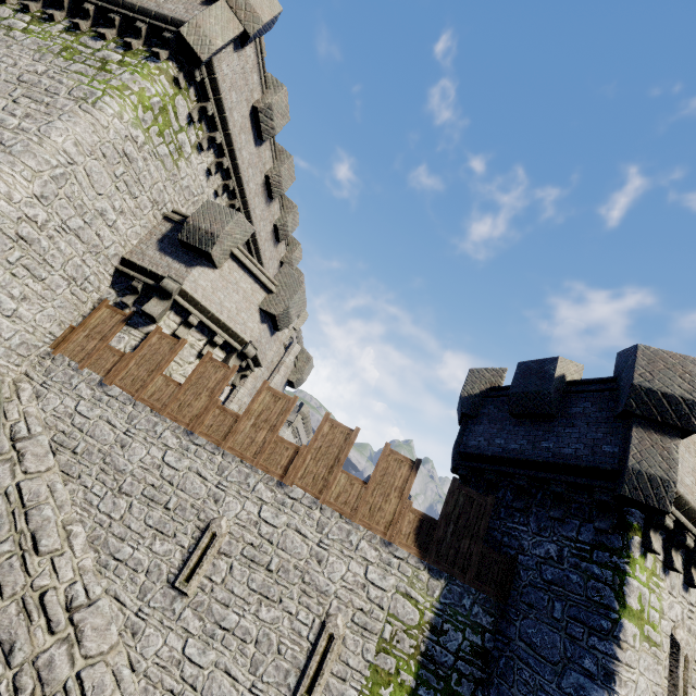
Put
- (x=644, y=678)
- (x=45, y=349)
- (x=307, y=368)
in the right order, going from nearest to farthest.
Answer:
(x=644, y=678), (x=45, y=349), (x=307, y=368)

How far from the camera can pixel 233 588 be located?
26.7ft

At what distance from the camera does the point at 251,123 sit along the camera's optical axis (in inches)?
544

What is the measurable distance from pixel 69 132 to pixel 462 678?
1598 centimetres

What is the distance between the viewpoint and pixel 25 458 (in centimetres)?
888

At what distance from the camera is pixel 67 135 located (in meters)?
8.77

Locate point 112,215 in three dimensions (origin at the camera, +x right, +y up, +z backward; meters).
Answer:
(-7.13, 4.00, -10.54)

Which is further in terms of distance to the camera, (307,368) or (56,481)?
(307,368)

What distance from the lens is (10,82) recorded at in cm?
935

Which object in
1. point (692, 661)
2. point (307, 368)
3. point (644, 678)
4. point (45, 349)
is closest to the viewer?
point (644, 678)

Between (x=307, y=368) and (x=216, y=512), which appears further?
(x=307, y=368)

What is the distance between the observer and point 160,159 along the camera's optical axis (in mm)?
11195

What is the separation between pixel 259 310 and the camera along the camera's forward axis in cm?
1309

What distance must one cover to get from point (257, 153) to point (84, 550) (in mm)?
14954

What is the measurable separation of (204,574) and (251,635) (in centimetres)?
169

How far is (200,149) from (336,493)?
12.5 metres

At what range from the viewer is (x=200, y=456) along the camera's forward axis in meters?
9.37

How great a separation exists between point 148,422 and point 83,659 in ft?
16.6

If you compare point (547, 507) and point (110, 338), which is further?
point (110, 338)

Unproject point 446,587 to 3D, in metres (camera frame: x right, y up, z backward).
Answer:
(2.37, -5.77, -8.38)

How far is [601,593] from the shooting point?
23.1 feet

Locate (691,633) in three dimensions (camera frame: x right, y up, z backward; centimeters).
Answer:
(754, -627, -765)

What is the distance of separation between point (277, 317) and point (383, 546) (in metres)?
8.36
